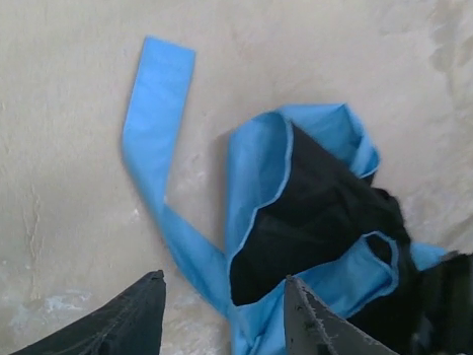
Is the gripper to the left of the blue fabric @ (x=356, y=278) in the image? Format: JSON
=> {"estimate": true}
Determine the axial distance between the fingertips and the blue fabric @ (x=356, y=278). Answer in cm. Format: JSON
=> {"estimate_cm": 4.6}
